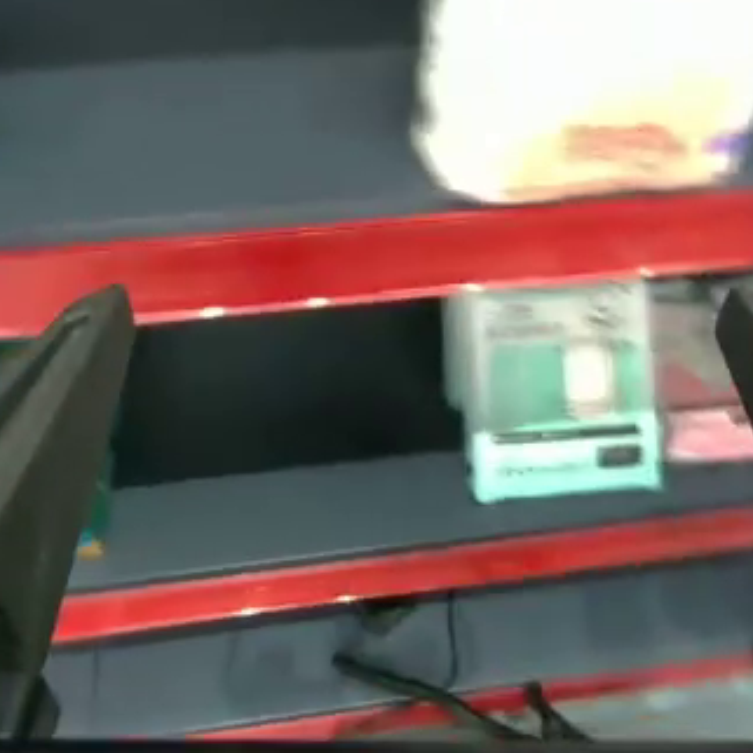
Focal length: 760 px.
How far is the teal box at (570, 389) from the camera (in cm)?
68.6
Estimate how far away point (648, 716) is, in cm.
101.6
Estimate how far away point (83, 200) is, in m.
0.338
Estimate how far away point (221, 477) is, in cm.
67.9
